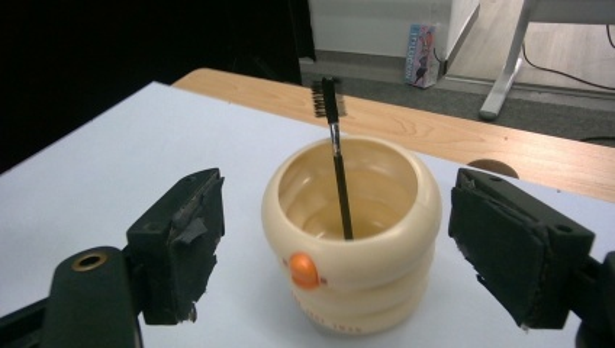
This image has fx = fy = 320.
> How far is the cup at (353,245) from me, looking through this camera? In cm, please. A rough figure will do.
About 15cm
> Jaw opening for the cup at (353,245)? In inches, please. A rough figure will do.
About 4in
